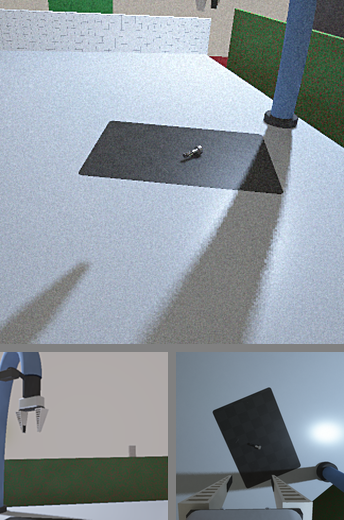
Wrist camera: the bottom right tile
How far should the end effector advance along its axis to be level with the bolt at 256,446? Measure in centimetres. 27 centimetres
